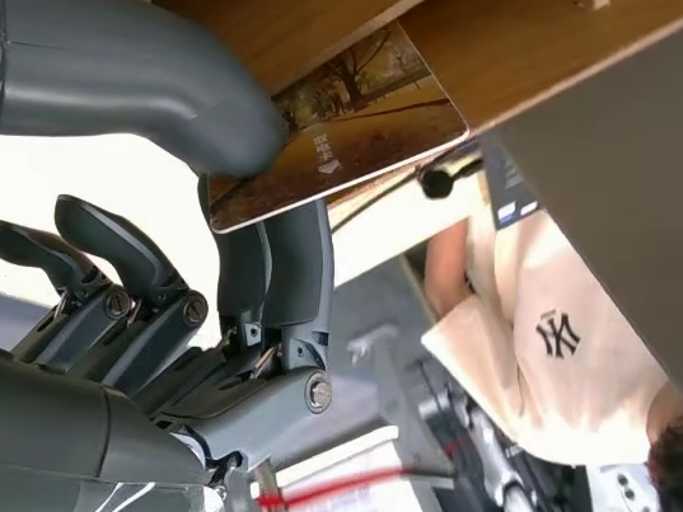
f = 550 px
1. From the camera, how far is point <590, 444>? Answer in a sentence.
I'd estimate 84.9 cm.
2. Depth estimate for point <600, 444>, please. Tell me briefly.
Maybe 84.1 cm.
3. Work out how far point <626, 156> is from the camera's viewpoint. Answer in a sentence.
I'd estimate 31.8 cm.
